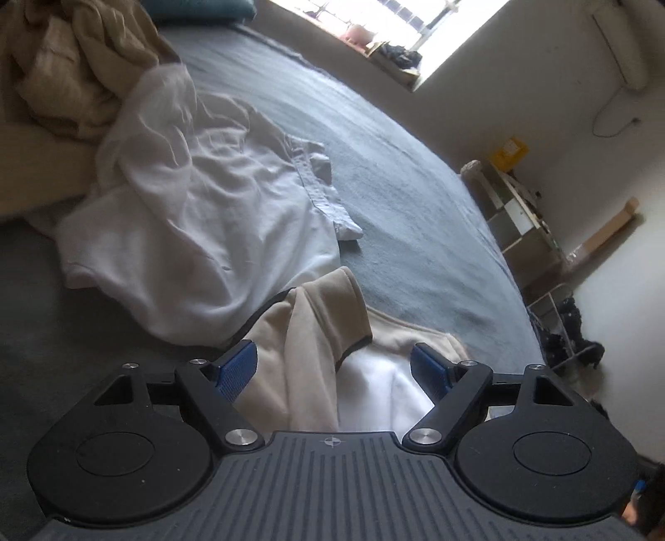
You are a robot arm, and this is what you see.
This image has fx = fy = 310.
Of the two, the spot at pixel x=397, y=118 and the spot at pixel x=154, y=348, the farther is the spot at pixel x=397, y=118.
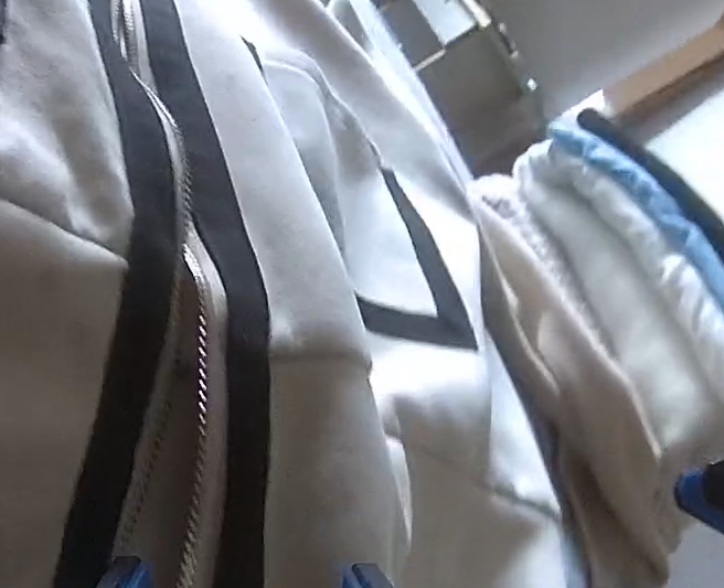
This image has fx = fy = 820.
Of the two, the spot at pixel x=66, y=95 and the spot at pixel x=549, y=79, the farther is the spot at pixel x=549, y=79.
